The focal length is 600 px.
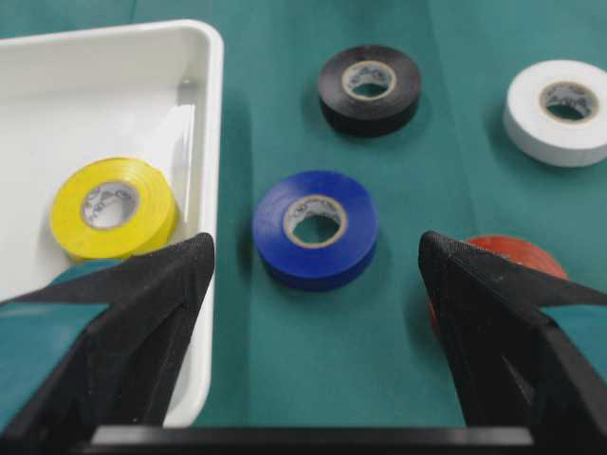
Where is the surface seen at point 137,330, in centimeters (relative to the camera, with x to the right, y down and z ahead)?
(-3.2, 2.1, 11.8)

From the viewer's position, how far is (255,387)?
32.6 centimetres

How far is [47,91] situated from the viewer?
1.501 feet

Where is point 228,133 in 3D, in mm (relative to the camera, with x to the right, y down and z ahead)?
(-50, -62, 426)

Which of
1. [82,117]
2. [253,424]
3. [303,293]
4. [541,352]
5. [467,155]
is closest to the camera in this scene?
[541,352]

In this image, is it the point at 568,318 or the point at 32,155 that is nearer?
the point at 568,318

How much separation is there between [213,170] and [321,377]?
0.14 meters

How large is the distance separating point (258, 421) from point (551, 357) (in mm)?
252

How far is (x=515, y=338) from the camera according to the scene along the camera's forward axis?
3.85 inches

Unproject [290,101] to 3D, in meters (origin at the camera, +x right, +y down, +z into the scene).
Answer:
(-0.006, -0.086, 0.437)

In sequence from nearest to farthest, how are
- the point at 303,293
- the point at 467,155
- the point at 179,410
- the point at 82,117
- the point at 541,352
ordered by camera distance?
the point at 541,352 → the point at 179,410 → the point at 303,293 → the point at 467,155 → the point at 82,117

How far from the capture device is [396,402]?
314 mm

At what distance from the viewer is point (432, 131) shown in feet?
1.34

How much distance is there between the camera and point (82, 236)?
361 mm

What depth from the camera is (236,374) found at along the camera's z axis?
331mm

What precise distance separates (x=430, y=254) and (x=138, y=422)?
0.08 meters

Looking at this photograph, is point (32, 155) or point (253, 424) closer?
point (253, 424)

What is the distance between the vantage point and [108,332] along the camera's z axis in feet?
0.34

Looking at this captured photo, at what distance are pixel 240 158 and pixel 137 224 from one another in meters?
0.09

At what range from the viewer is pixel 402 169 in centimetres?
39.5

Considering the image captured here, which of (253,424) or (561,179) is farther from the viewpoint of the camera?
(561,179)

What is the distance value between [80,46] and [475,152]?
11.33 inches
